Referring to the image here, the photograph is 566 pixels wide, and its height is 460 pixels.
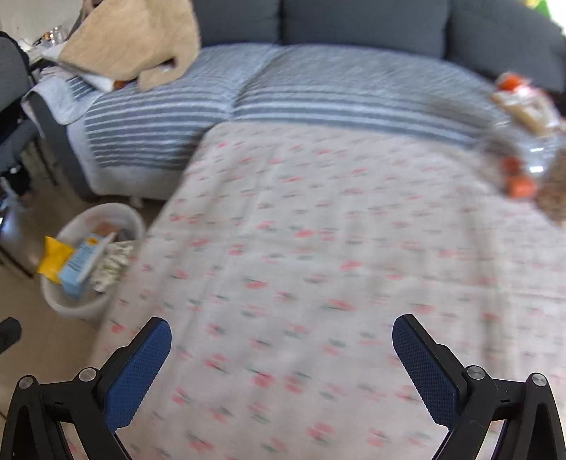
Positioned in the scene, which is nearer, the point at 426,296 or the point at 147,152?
the point at 426,296

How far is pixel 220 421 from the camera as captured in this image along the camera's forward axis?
15.1 cm

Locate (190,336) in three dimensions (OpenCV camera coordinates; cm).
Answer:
(-8.0, 8.6, 19.6)

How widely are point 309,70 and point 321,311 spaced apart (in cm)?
50.5

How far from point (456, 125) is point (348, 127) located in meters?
0.21

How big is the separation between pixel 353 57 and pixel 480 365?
2.423 feet

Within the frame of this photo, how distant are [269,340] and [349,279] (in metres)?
0.09

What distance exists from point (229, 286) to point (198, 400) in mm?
107

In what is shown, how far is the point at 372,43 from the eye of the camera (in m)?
0.61

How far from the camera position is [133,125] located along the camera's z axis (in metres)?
0.48

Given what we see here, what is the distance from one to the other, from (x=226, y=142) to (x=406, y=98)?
332mm

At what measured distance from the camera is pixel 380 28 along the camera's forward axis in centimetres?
57.3

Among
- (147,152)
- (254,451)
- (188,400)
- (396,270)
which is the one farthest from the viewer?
(147,152)

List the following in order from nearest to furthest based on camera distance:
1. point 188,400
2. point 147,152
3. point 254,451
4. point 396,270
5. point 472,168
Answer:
point 254,451, point 188,400, point 396,270, point 472,168, point 147,152

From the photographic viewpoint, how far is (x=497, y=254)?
0.747 feet

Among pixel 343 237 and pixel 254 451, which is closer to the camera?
pixel 254 451

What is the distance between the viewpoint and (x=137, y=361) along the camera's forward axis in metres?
0.07

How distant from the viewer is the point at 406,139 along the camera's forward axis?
1.216ft

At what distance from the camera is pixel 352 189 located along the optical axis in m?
0.30

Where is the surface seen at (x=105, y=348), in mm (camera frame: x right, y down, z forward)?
(-175, 110, 186)

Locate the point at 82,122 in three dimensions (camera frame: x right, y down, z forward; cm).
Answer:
(-55.7, -31.4, 48.4)

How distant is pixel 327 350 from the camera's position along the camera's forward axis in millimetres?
188

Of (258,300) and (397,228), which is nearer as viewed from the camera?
(258,300)
